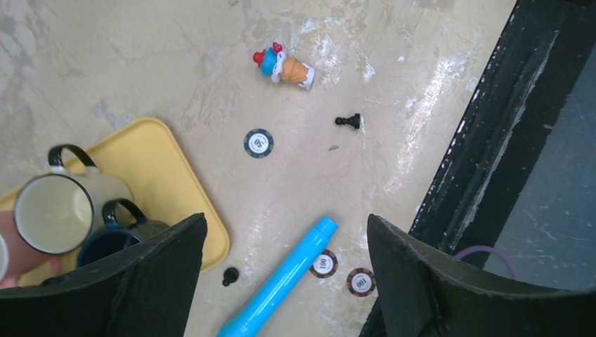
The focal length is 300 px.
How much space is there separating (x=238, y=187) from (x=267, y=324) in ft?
0.634

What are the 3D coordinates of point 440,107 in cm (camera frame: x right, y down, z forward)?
(18.5, -8.6, 40.3)

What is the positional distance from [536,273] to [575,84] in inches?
10.03

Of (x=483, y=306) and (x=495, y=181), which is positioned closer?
(x=483, y=306)

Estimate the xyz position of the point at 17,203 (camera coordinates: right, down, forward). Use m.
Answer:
(-0.310, 0.035, 0.325)

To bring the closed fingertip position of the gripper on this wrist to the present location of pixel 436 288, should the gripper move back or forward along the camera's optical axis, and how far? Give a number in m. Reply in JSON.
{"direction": "back", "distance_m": 0.074}

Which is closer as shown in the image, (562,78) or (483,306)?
(483,306)

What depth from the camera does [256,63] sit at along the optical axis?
0.404m

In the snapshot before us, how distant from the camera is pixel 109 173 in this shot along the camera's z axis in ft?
1.341

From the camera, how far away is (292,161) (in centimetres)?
40.8

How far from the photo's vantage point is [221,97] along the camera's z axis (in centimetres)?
40.6

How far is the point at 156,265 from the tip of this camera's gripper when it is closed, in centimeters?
6.6

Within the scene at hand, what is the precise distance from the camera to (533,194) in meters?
0.397

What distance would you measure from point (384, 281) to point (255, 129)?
318 millimetres

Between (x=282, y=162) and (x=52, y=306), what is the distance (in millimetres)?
355

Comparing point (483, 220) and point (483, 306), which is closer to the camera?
point (483, 306)

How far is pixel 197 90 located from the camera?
16.00 inches

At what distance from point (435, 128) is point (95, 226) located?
0.429m

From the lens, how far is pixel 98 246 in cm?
34.0

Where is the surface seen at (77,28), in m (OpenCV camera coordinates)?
(-0.306, -0.194, 0.406)

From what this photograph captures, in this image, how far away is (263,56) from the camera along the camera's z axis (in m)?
0.372

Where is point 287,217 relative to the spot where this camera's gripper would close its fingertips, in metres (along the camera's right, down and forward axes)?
(-0.012, 0.039, 0.262)

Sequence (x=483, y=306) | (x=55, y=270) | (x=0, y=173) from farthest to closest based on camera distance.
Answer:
(x=0, y=173)
(x=55, y=270)
(x=483, y=306)

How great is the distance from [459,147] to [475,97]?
0.229 ft

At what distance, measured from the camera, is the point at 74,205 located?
0.386 m

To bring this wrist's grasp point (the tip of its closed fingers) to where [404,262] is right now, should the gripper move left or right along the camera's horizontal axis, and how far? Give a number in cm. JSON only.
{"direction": "right", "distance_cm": 4.1}

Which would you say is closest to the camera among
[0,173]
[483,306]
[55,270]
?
[483,306]
